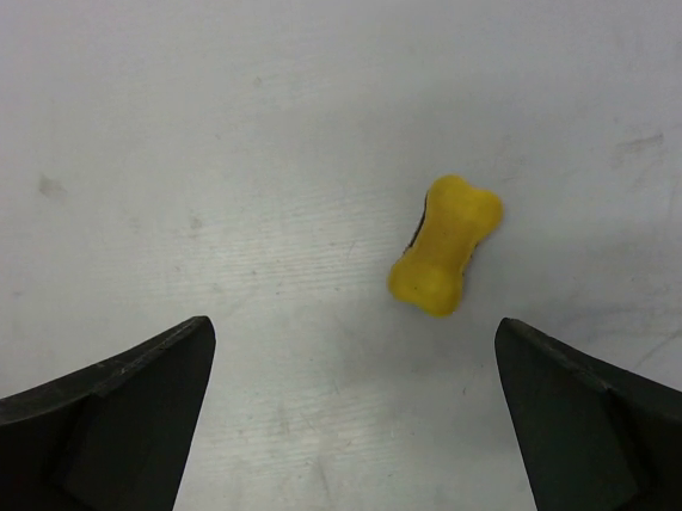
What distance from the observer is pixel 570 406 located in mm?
96

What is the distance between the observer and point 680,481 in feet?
0.207

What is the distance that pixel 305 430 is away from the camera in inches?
10.55

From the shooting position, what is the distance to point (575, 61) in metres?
0.257

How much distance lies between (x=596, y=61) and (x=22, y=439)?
0.298 meters

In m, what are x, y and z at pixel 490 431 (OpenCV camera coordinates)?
(0.083, 0.098, 0.257)

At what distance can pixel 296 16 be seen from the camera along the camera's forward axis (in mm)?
274

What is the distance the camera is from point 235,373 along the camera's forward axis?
0.273m

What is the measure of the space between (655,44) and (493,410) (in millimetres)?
221

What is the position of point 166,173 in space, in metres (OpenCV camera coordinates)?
(-0.103, -0.048, 0.280)

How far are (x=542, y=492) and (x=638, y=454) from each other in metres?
0.046

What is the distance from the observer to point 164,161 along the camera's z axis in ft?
0.919

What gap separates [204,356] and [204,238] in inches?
5.68

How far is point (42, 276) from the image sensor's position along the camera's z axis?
287 millimetres

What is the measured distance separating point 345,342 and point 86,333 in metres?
0.156

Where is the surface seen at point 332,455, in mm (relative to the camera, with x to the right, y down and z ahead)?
(-5, 114, 266)

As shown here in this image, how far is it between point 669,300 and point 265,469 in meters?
0.245

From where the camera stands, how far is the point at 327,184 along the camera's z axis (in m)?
0.270
